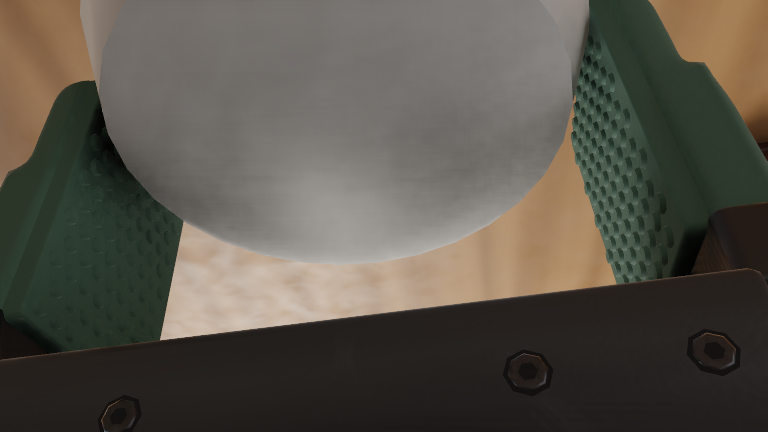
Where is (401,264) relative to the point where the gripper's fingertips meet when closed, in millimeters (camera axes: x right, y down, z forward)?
(20, 61, 376)

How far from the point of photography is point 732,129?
0.085 m

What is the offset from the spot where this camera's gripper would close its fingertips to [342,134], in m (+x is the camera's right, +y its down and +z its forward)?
(-0.001, 0.009, -0.037)

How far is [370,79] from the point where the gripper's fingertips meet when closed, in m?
0.044

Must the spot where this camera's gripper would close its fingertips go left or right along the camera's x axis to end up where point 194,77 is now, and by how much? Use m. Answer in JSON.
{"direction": "left", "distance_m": 0.021}

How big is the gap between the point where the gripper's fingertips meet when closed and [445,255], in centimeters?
37.6

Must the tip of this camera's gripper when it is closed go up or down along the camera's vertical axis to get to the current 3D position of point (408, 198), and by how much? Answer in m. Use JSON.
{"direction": "down", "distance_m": 0.018}

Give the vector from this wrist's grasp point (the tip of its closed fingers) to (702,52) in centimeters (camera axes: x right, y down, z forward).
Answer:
(18.4, -7.0, 22.2)

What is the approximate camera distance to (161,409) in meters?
0.067

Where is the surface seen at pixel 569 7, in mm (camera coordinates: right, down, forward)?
(28, -32, 95)

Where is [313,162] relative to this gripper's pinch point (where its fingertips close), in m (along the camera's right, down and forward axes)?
(-0.005, 0.013, -0.033)

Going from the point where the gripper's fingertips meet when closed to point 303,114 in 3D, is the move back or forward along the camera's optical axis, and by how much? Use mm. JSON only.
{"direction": "back", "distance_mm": 40}

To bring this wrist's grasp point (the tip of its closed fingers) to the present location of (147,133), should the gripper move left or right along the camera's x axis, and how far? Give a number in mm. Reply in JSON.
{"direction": "left", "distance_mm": 31}

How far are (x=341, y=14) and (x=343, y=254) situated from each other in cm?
5.4

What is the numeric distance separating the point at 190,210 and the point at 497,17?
0.064 m

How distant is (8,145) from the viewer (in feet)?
1.269

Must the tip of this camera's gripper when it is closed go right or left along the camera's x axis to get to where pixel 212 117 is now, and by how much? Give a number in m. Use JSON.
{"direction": "left", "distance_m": 0.019}

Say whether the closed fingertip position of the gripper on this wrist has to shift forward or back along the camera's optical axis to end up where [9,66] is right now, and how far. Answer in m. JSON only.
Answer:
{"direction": "forward", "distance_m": 0.211}

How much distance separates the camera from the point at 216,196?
0.343 feet

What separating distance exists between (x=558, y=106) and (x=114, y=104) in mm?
69
